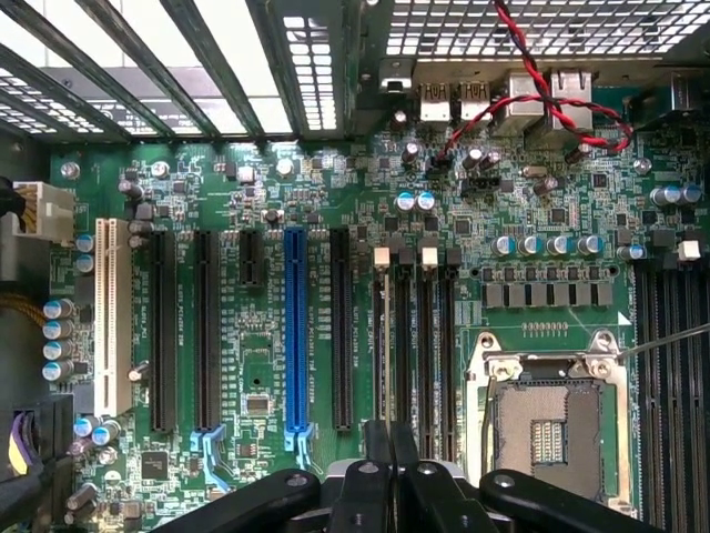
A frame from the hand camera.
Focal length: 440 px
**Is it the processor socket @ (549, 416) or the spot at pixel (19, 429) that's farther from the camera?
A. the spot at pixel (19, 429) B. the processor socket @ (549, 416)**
B. the processor socket @ (549, 416)

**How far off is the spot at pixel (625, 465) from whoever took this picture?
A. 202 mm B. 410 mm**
A. 202 mm

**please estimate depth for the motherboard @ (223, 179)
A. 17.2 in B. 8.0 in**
B. 8.0 in

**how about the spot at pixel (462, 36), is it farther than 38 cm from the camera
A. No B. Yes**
A. No

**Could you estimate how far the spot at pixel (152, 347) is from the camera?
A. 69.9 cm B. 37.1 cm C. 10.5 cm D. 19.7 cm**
D. 19.7 cm

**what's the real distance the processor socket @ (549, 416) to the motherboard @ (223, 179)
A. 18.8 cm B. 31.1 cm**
A. 18.8 cm

